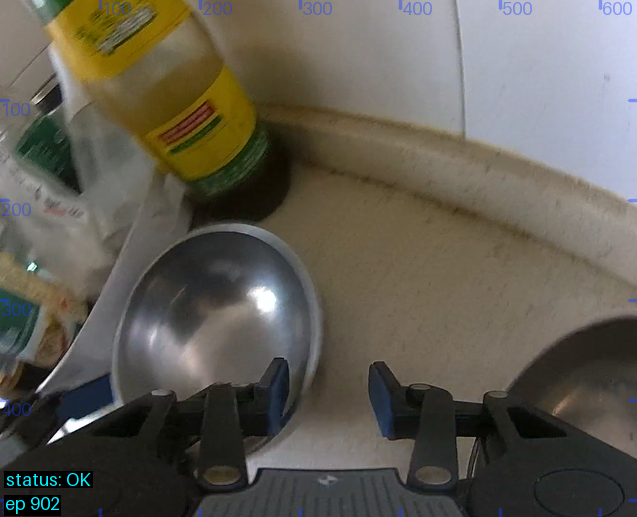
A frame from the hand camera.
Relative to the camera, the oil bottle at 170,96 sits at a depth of 15 centimetres.
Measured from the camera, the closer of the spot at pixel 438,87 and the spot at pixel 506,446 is the spot at pixel 506,446.
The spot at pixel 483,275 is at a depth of 18 centimetres.
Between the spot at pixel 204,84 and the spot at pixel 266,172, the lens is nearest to the spot at pixel 204,84.
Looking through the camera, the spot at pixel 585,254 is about 15 centimetres away.
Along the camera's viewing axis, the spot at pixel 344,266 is 21 centimetres out.
